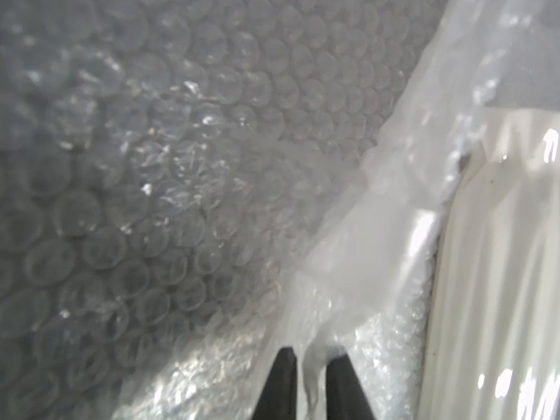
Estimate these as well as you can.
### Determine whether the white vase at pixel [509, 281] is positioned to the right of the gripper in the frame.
Yes

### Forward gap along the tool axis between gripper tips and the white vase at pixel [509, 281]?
1.3 inches

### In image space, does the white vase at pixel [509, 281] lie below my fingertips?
No

